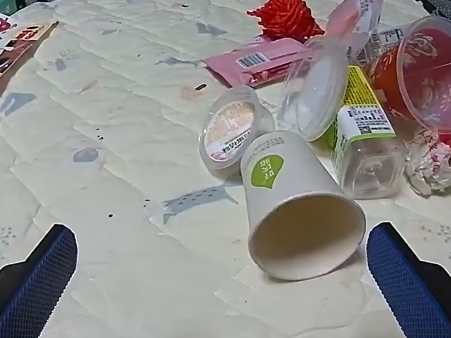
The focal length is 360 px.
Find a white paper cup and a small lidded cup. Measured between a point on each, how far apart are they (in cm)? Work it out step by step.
White paper cup: at (296, 213), depth ≈ 19.3 cm
Small lidded cup: at (231, 128), depth ≈ 28.9 cm
Gap in the image plane ≈ 5.7 cm
Depth gap = 28.9 − 19.3 = 9.6 cm
Distance = √(gap in the image plane² + depth gap²) = √(5.7² + 9.6²) = 11.2 cm
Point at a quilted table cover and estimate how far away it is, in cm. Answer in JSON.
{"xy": [103, 137], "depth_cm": 32.6}
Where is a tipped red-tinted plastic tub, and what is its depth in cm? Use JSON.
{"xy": [430, 72], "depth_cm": 29.0}
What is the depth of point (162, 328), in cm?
18.8
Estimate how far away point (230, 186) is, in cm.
27.5
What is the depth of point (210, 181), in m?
0.279
